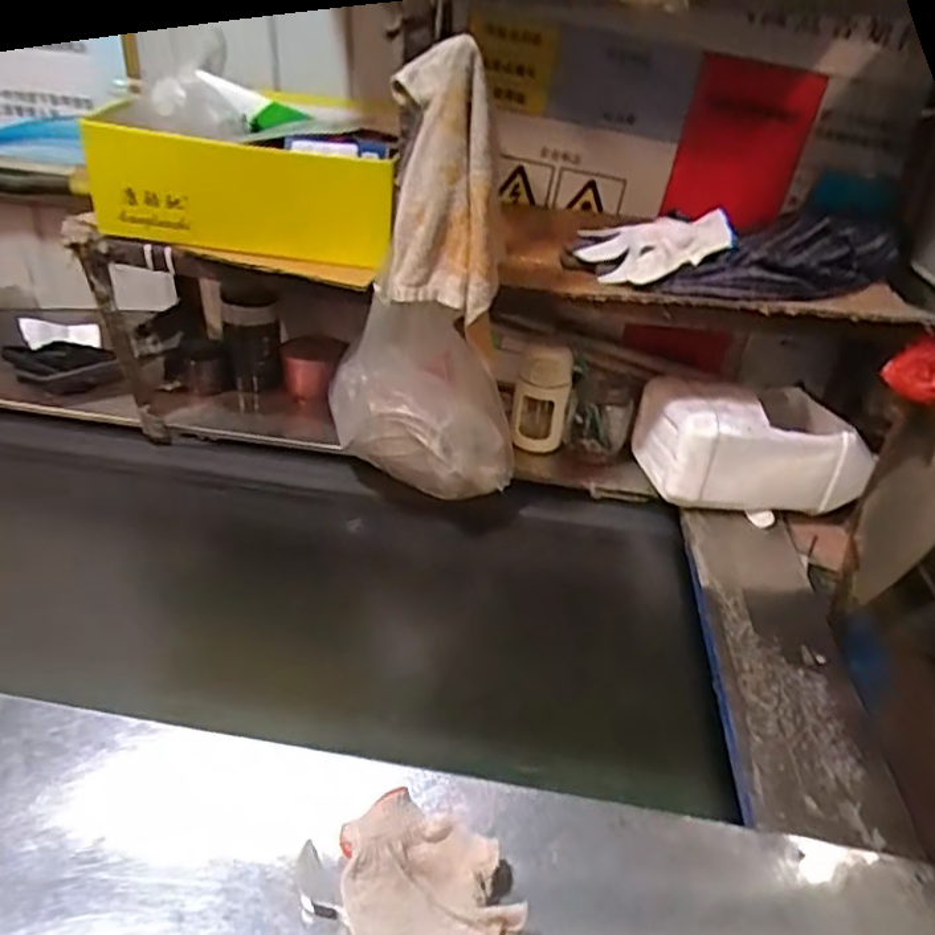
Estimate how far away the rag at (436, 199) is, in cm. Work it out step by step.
Edges: (458, 34), (439, 304)
Physical size ≈ 25.6 cm
Apparent size = √((458 - 439)² + (304 - 34)²) = 271 px
Focal length ≈ 750 px
Depth = focal length · physical size / apparent size = 750 · 25.6 / 271 = 70.8 cm
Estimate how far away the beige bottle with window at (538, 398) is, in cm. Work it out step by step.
Edges: (549, 344), (533, 454)
Physical size ≈ 15.3 cm
Apparent size = √((549 - 533)² + (454 - 344)²) = 111 px
Depth = focal length · physical size / apparent size = 750 · 15.3 / 111 = 103.4 cm
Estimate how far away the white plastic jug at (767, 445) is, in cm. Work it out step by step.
Edges: (631, 439), (876, 461)
Physical size ≈ 32.7 cm
Apparent size = √((876 - 631)² + (461 - 439)²) = 246 px
Depth = focal length · physical size / apparent size = 750 · 32.7 / 246 = 99.7 cm
